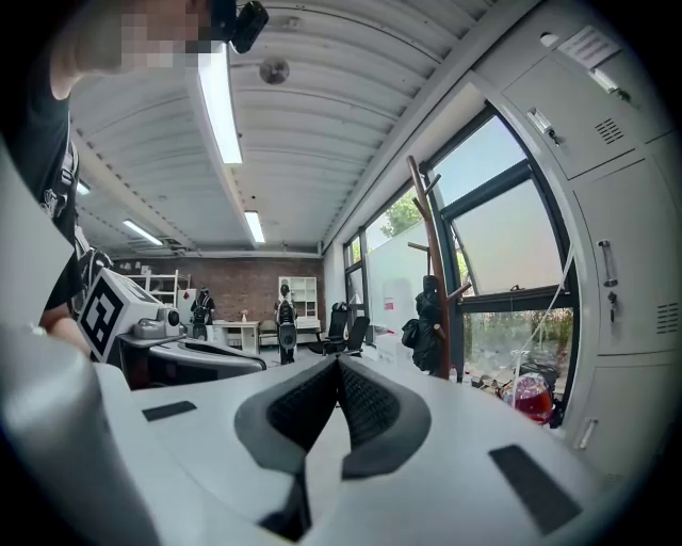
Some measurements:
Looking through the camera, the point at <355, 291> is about 338.7 cm away.
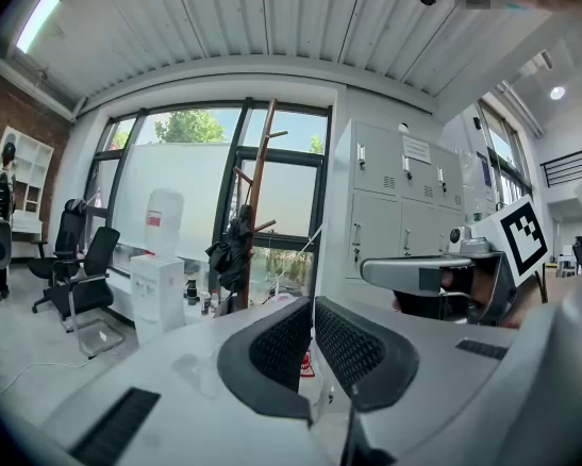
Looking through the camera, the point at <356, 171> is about 74.5 cm away.
